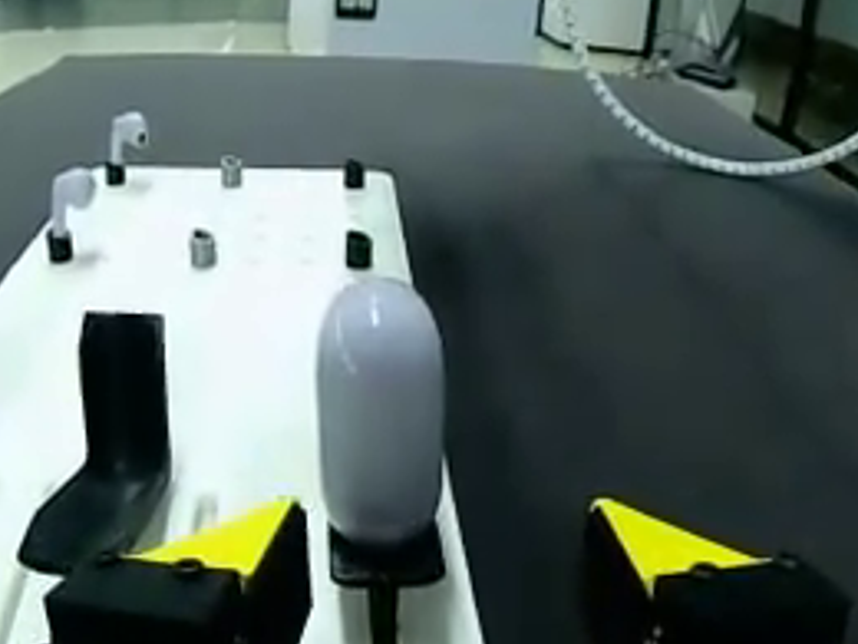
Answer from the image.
The width of the grey case near (381,397) is 2.1 cm.
Seen from the camera, the grey case near (381,397) lies at a depth of 11.1 cm.
